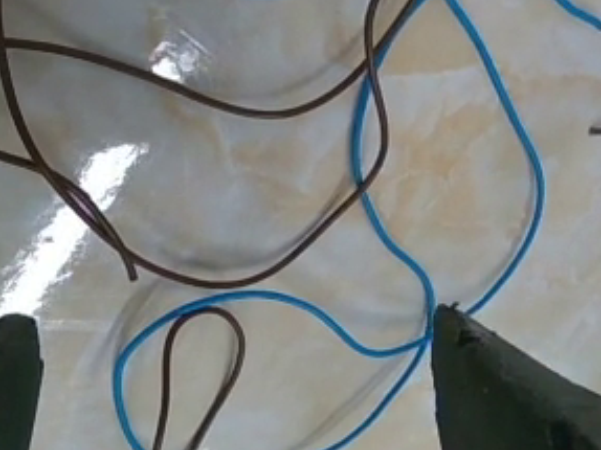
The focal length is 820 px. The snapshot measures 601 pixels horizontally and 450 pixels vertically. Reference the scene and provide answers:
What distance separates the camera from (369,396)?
9.81 inches

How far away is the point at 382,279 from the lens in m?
0.231

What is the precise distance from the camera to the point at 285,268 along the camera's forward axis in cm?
21.2

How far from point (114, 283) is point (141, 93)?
0.046m

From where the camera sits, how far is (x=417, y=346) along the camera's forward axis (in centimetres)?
24.9

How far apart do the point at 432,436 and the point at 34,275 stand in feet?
0.497

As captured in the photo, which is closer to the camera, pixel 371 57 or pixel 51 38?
pixel 51 38

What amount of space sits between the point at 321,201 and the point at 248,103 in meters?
0.036

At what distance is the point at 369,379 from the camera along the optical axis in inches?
9.70

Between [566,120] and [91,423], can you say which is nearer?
[91,423]

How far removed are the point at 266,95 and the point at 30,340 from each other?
0.079 m

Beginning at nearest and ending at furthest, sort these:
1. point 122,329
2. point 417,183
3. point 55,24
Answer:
1. point 55,24
2. point 122,329
3. point 417,183

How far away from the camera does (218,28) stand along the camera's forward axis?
0.174 meters

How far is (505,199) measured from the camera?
0.793 ft

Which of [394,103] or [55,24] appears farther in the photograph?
[394,103]

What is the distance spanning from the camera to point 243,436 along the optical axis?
9.08 inches

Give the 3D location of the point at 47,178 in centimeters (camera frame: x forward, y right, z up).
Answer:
(16.5, -5.2, 1.0)

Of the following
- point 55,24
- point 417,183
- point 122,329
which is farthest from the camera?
point 417,183

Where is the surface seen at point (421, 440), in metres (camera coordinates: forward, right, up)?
(0.271, 0.039, -0.070)

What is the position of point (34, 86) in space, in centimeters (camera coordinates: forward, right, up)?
(16.0, -5.3, 2.8)

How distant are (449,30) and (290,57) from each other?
0.045 meters

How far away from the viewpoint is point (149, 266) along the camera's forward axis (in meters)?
0.185

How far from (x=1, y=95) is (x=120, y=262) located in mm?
49
